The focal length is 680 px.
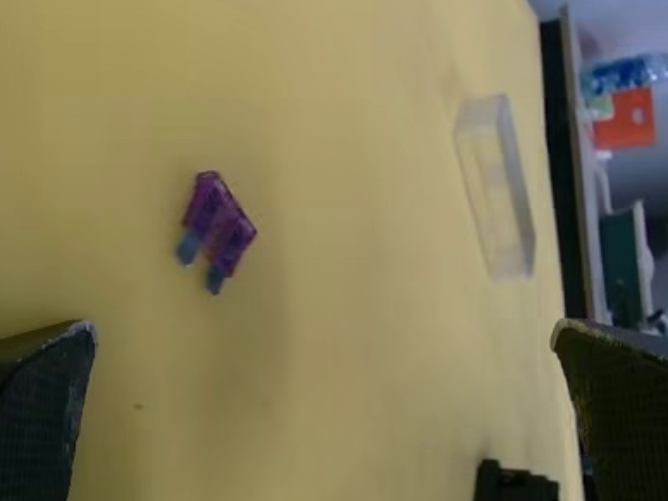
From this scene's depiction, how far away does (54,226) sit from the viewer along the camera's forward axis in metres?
0.10

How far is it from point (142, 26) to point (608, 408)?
0.317 feet

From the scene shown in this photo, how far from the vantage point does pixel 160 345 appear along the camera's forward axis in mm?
111

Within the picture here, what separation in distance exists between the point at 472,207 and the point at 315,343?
204 mm

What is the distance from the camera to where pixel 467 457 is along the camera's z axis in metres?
0.28

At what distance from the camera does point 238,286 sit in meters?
0.14

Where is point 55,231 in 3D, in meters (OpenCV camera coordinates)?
(-0.040, -0.003, 0.095)

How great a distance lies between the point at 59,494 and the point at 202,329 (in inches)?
1.88

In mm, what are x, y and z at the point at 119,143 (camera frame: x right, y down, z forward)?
(-35, -18, 110)

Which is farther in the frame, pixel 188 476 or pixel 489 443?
pixel 489 443

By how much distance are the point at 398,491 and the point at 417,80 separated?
0.521 ft

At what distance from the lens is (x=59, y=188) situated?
97 mm

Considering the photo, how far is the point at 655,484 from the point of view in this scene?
3.08 inches

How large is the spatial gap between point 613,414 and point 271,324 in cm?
7.5

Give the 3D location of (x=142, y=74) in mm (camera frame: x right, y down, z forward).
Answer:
(-34, -31, 118)

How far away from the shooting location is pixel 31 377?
7.1 centimetres

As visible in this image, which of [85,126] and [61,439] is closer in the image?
[61,439]

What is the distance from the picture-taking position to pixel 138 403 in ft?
0.34

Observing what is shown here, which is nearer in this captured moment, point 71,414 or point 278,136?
point 71,414

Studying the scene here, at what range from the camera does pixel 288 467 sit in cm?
14.2

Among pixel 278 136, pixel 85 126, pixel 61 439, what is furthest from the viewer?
pixel 278 136

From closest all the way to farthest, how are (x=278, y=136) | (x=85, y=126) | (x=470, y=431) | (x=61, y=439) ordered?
(x=61, y=439), (x=85, y=126), (x=278, y=136), (x=470, y=431)

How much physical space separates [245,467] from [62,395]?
5.6 centimetres
